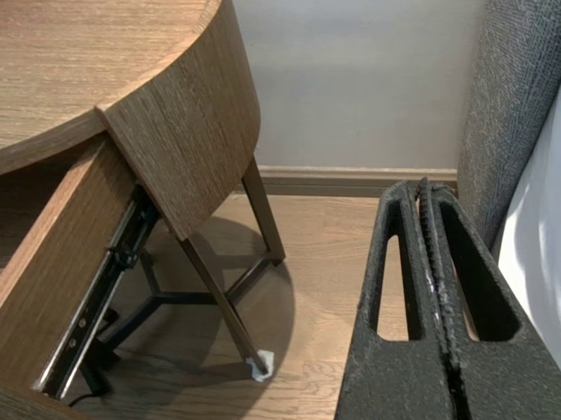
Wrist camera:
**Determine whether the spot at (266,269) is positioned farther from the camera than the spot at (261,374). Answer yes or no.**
yes

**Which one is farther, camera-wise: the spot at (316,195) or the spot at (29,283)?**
the spot at (316,195)

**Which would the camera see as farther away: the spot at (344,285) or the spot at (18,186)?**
the spot at (344,285)

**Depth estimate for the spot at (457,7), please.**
59.3cm

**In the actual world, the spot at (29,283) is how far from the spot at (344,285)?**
69.0cm

